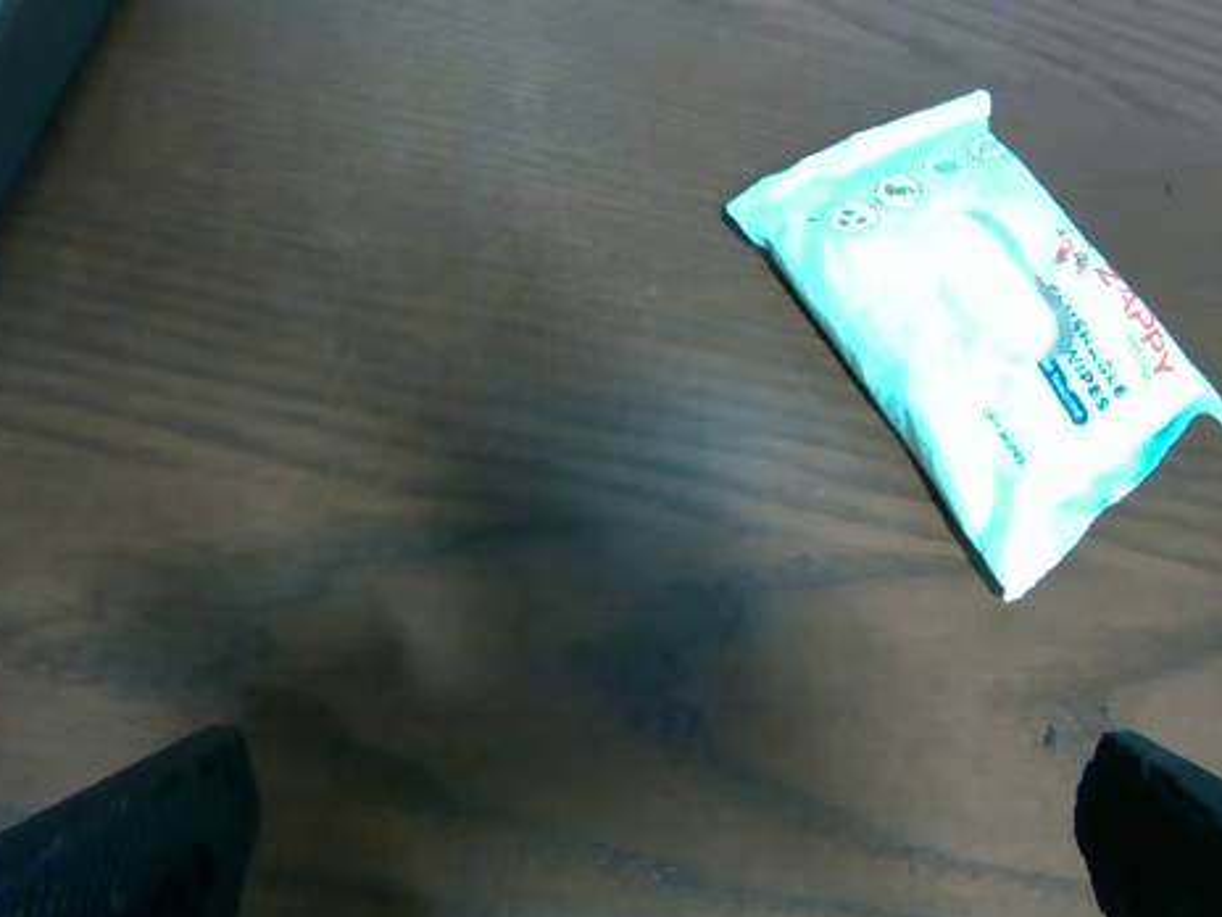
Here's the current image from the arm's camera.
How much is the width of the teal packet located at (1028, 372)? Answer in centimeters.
6 centimeters.
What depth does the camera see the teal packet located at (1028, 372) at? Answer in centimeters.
20 centimeters.
